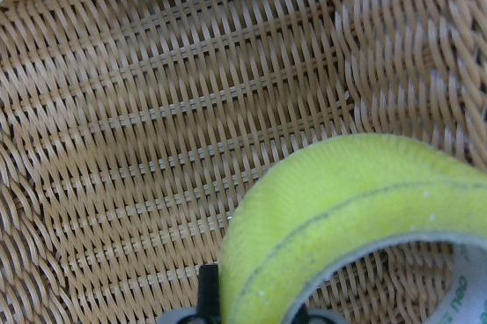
1. is the tape at (351, 196) on the gripper's right side
Answer in JSON.
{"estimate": true}
2. Compute the displacement from the fingertips to the basket weave in the end-effector frame. (Unit: m) Answer in JSON. Count right and down and forward as positive.
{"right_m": -0.064, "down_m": -0.077, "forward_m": 0.062}
3. camera to the tape at (351, 196) distance pls
(Unit: m) Answer in JSON.
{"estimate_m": 0.109}
